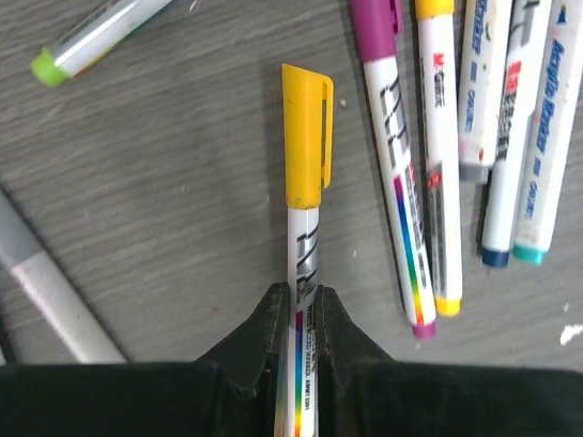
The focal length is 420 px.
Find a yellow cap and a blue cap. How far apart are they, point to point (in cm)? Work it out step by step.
Yellow cap: pixel (307, 90), depth ≈ 11.7 cm
Blue cap: pixel (528, 255), depth ≈ 14.7 cm
Offset across the image ≈ 9.1 cm
Depth offset = 14.7 - 11.7 = 3.0 cm
Straight-line distance = √(offset across the image² + depth offset²) = √(9.1² + 3.0²) = 9.6 cm
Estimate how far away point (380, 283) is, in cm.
15.9
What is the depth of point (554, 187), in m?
0.139
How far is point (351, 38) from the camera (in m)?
0.130
